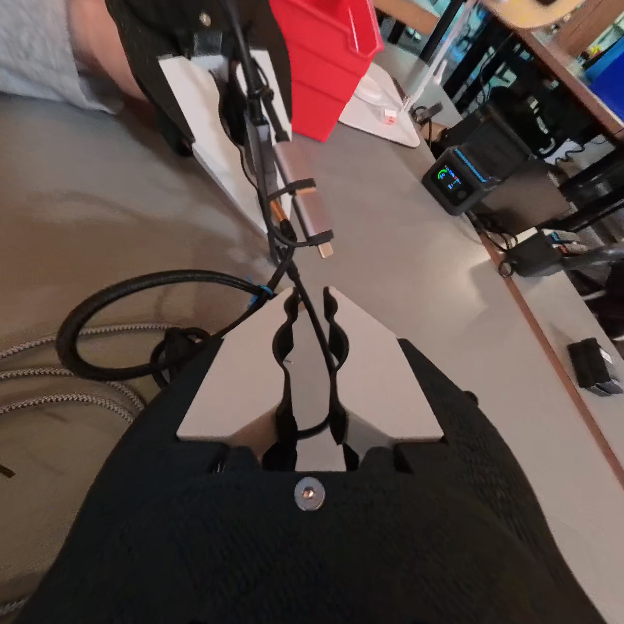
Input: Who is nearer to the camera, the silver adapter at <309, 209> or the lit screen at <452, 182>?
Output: It's the silver adapter.
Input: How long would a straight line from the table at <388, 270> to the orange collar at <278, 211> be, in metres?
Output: I get 0.150 metres.
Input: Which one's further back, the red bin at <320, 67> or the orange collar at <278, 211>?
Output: The red bin is further away.
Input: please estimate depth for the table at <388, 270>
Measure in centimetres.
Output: The camera is 26.9 centimetres from the table at <388, 270>.
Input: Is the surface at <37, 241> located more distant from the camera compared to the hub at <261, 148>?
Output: yes
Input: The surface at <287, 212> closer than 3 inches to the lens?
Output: no
